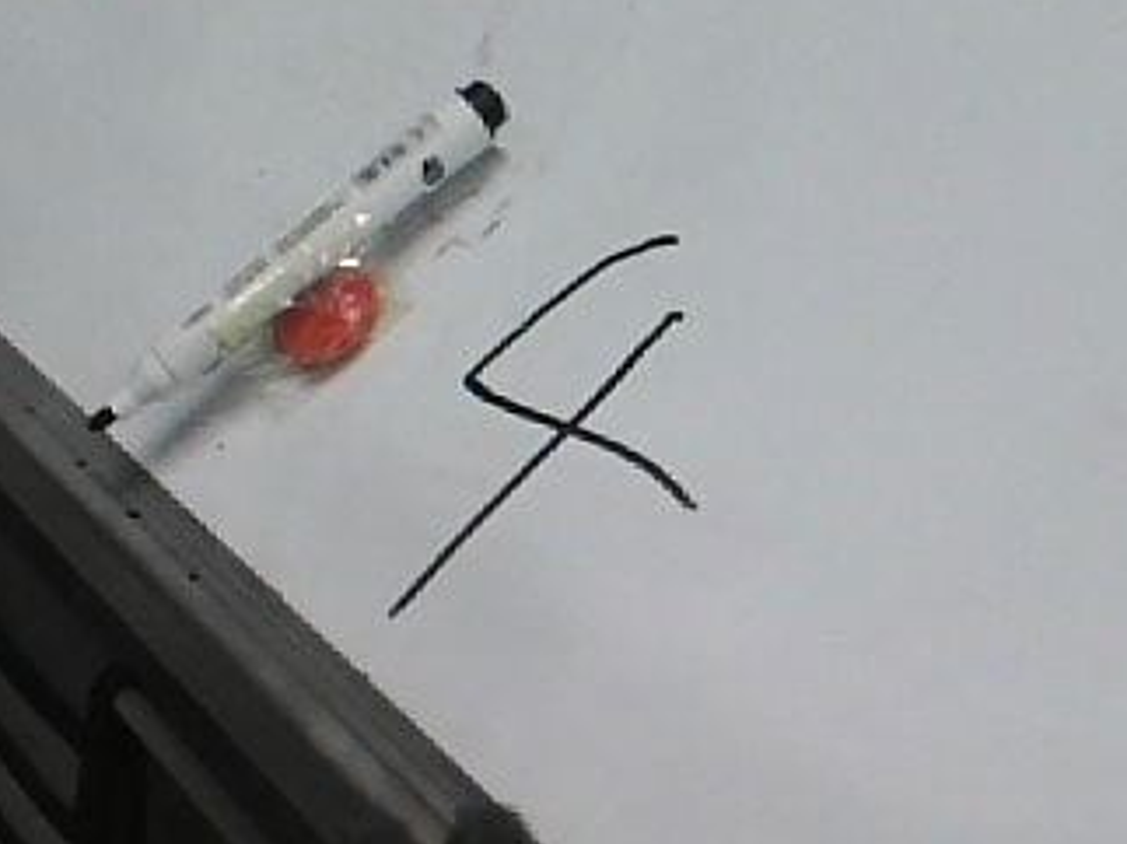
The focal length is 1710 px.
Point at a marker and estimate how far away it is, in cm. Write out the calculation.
Location: (463, 127)
Endpoints: (89, 426), (499, 97)
Span in pixels = √((499 − 89)² + (426 − 97)²) = 526 px
True span ≈ 13.0 cm
Depth = focal length × true span ÷ span in pixels = 1710 × 13.0 ÷ 526 = 42.3 cm
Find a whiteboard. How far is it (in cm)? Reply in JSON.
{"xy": [1051, 744], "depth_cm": 29.2}
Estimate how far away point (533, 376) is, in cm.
39.3
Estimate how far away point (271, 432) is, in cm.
42.7
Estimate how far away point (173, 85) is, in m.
0.528
